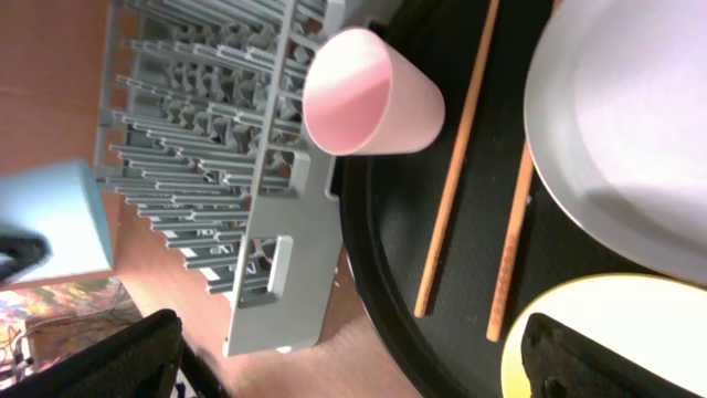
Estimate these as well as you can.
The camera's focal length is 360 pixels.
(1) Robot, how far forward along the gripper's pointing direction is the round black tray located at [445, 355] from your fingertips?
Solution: approximately 123mm
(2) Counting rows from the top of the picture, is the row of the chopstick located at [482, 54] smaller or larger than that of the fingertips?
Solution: smaller
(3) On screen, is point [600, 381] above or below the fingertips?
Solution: below
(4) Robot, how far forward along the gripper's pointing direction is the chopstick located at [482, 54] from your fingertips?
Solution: approximately 194mm
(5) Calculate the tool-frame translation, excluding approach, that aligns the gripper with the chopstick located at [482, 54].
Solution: 90mm right and 59mm up
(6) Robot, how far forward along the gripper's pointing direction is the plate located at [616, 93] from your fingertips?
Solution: approximately 133mm
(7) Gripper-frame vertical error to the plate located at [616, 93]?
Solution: 42mm up
